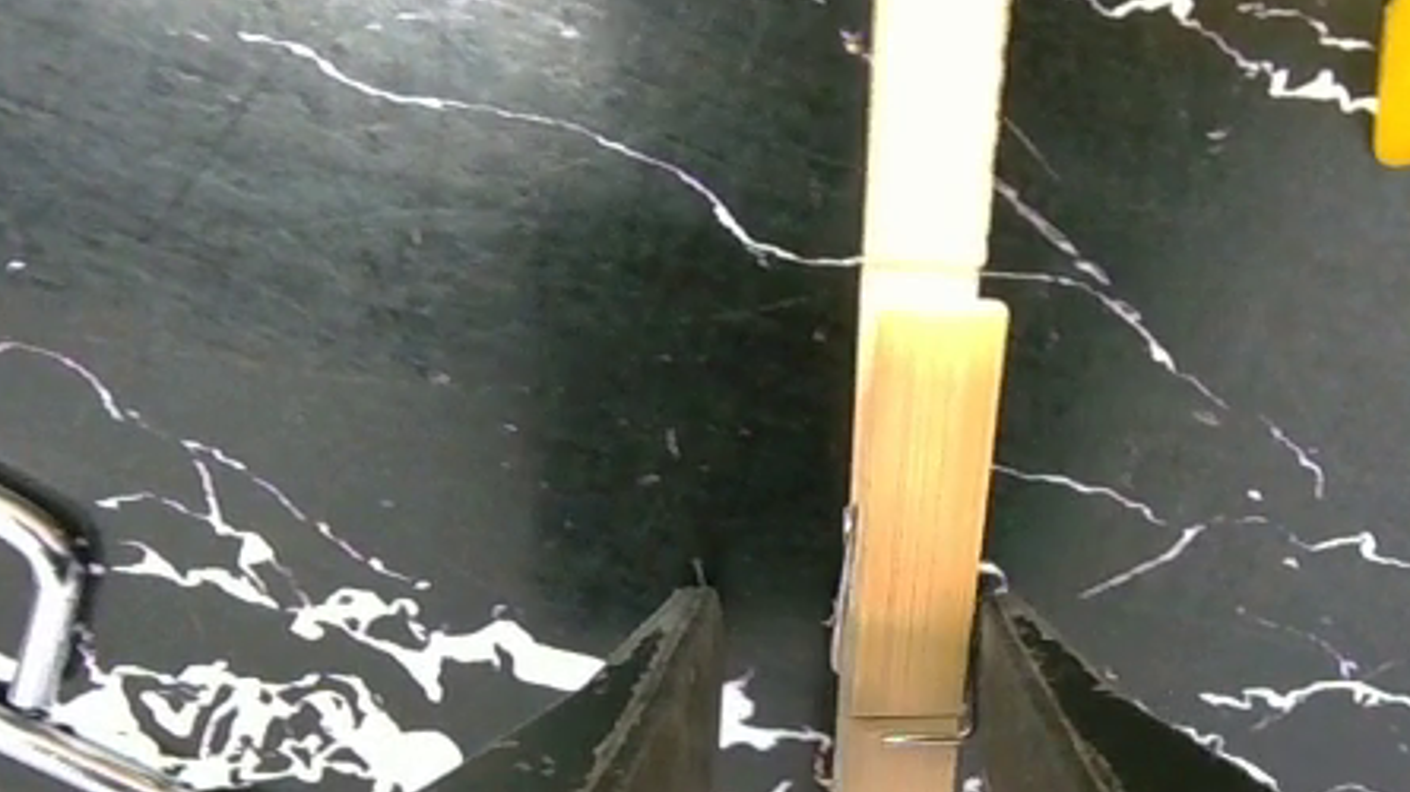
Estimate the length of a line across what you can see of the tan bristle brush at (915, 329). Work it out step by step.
Physical size ≈ 1.5 cm
Endpoints: (859, 326), (1005, 334)
Size in the image = √((1005 − 859)² + (334 − 326)²) = 146 px
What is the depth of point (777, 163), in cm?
13.2
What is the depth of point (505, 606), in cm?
14.9
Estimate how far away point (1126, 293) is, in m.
0.142
